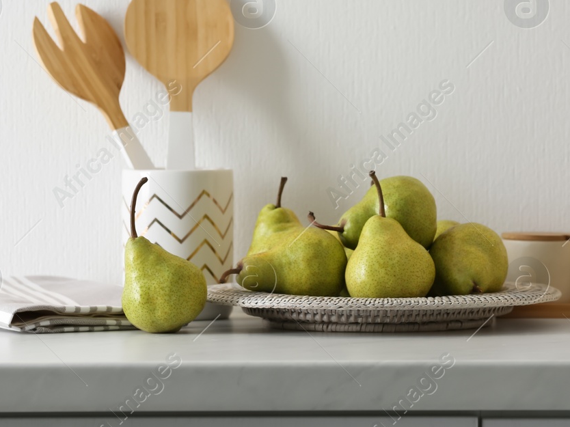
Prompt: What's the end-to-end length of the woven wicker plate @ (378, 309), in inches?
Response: 11.9 inches end to end.

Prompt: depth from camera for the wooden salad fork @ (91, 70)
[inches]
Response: About 51.0 inches.

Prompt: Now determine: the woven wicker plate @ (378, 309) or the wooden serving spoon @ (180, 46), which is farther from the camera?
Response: Farther: the wooden serving spoon

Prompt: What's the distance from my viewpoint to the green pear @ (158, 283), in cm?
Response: Approximately 110.5 centimetres.

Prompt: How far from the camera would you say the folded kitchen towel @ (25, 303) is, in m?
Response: It's 1.145 metres away.

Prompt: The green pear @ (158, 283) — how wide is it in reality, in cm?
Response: Best guess: 7.3 centimetres.

